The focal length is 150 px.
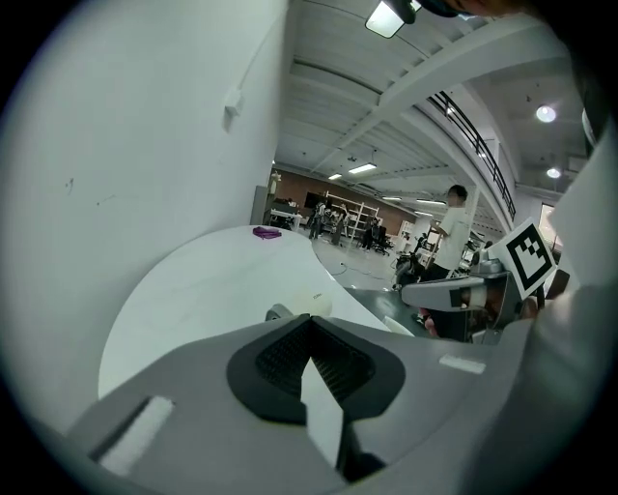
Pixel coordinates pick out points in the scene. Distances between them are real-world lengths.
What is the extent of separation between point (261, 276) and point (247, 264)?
77 millimetres

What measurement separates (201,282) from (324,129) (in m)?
3.44

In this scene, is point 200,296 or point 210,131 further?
point 210,131

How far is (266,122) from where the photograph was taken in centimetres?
109.1

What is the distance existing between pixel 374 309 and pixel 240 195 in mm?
1948

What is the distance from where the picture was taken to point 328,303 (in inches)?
11.05

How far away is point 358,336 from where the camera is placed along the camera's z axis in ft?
0.21

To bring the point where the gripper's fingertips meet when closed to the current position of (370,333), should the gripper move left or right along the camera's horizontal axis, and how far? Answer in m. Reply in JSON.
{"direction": "right", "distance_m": 0.026}

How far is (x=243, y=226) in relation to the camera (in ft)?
2.79

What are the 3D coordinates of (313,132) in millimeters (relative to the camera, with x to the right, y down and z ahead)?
(130, -2540, 2850)

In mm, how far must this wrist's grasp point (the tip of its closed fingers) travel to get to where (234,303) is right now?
254

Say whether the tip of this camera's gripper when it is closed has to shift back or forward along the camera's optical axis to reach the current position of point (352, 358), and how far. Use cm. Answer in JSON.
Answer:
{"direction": "back", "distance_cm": 5.2}

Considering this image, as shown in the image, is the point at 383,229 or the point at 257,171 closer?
the point at 257,171

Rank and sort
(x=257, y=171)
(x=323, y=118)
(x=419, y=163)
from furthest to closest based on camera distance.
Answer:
(x=419, y=163) → (x=323, y=118) → (x=257, y=171)

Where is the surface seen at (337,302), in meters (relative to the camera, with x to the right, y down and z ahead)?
(0.085, 0.165, 0.393)

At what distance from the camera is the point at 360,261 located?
4157 mm

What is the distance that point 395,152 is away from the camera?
2638mm

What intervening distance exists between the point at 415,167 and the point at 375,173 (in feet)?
4.82

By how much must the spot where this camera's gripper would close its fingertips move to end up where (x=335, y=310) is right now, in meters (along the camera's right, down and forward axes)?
(0.064, 0.120, 0.246)

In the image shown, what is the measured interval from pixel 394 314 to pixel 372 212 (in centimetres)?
406.9

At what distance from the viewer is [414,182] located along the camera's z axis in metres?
3.64

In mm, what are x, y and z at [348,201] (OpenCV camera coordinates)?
(1402, -1482, 4846)

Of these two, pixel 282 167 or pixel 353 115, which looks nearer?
pixel 353 115

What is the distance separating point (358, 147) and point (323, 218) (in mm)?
2567

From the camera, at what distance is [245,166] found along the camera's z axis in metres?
0.94

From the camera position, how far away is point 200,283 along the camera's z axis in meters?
0.30

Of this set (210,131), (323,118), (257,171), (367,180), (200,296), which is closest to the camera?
(200,296)
